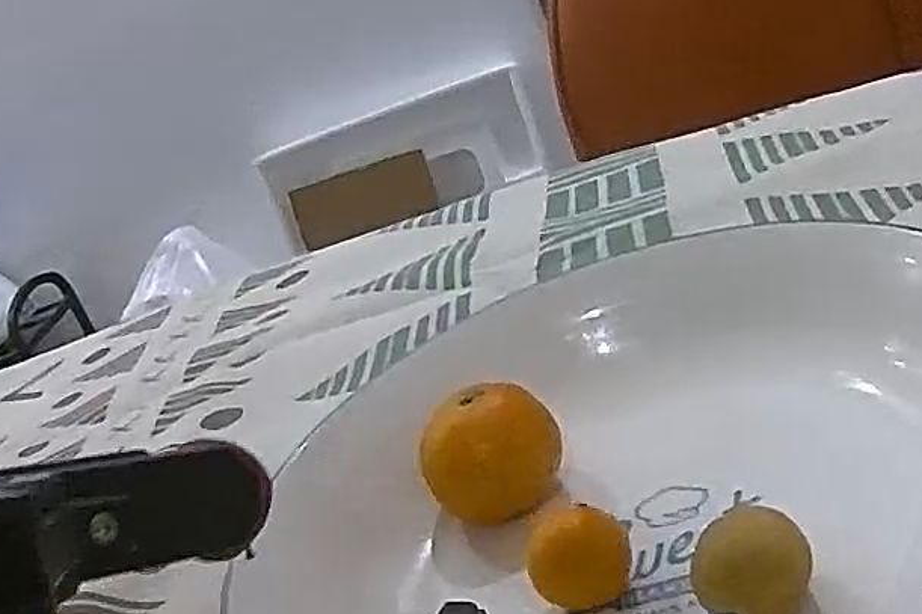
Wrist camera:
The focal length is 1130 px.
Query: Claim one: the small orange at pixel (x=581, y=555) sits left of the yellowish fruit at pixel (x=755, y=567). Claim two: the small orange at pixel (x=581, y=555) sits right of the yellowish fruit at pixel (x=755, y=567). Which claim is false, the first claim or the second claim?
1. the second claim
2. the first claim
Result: 1
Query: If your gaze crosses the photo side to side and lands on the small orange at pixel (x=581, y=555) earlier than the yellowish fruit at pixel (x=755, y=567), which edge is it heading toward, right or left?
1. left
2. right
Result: 2
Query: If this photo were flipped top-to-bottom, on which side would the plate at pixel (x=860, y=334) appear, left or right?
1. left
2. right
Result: 2
